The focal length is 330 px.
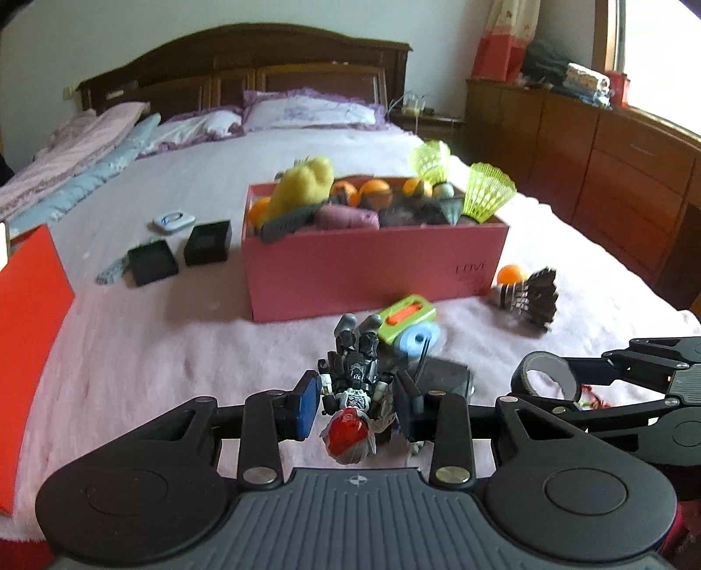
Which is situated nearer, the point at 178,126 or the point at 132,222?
the point at 132,222

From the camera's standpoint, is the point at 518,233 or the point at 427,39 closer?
the point at 518,233

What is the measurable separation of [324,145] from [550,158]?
3.669 feet

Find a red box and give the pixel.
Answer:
[26,333]

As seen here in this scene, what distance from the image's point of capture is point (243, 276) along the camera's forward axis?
0.38 meters

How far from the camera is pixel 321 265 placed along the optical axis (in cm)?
29.4

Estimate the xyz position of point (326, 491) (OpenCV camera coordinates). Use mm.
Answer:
(-6, 37, 56)

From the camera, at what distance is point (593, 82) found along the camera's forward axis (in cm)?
105.4

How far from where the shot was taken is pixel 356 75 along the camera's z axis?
1.56m

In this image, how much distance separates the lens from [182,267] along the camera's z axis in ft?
1.27

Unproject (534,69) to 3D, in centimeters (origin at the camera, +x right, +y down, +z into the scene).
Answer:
(104.6, -137.8, 136.9)

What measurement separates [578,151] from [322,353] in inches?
59.83

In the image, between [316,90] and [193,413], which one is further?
[316,90]

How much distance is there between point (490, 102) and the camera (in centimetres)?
163.2

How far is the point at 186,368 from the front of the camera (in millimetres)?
258

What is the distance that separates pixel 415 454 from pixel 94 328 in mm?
357

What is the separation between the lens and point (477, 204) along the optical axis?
0.34m

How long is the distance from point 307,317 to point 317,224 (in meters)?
0.09
